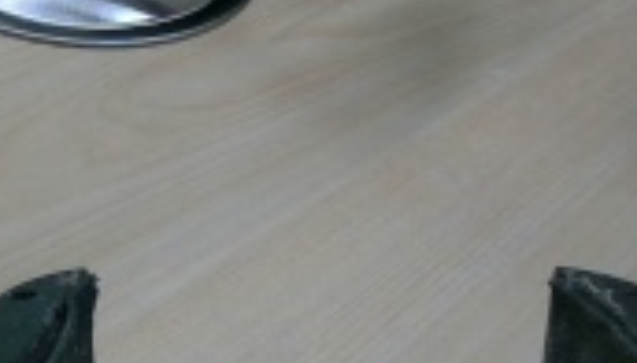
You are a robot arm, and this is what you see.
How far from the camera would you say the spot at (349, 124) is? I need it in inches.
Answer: The depth is 11.9 in.
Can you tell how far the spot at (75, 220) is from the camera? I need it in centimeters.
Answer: I'd estimate 23.4 cm.
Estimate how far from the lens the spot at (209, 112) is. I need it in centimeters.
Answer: About 28.7 cm.
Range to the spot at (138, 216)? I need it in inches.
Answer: 9.5 in, roughly.
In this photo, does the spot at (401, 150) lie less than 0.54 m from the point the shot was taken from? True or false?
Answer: True
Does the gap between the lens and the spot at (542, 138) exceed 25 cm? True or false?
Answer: True
